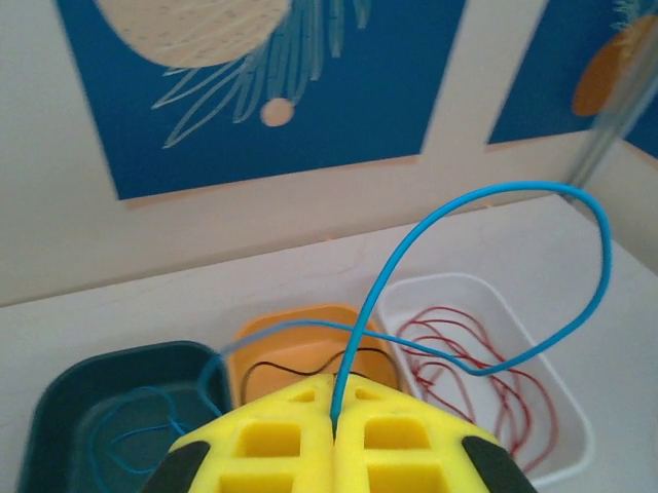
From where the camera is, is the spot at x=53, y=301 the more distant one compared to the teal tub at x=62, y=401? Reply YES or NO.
YES
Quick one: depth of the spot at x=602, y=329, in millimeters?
567 mm
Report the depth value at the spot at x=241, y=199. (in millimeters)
527 mm
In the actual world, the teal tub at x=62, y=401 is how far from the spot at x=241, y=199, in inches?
11.4 in
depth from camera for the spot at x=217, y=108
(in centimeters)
43.1 cm
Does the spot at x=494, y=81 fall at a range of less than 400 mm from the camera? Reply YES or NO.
NO
